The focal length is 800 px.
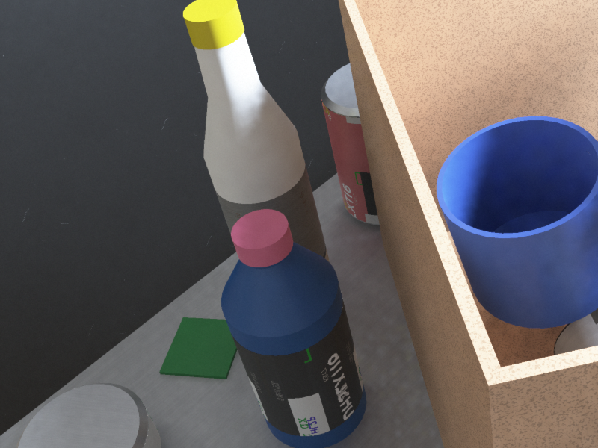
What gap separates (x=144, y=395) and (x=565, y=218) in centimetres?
30.6

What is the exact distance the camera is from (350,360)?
1.522ft

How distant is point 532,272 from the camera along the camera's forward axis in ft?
1.337

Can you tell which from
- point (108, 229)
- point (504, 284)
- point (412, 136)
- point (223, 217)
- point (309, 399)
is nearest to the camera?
point (504, 284)

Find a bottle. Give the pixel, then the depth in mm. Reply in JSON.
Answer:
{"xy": [248, 129], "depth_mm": 465}

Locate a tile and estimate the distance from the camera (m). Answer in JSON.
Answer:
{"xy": [200, 349], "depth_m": 0.562}

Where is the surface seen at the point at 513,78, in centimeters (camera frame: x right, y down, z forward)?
(13.8, -9.4, 51.8)

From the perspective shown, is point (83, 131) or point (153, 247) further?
point (153, 247)

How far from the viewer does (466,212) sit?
1.533 ft

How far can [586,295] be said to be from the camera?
1.399 ft

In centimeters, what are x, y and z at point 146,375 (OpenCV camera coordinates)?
(-10.6, 10.5, 55.8)

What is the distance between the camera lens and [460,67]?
508 mm

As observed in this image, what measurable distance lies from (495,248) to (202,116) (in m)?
0.618

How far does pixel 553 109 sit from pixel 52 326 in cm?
63.3

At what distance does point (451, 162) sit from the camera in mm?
441

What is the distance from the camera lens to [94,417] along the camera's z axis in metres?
0.495

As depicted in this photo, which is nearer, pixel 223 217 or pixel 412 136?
pixel 412 136

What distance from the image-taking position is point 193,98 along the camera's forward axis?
942 millimetres

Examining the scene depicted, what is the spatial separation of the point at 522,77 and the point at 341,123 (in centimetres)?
12.6
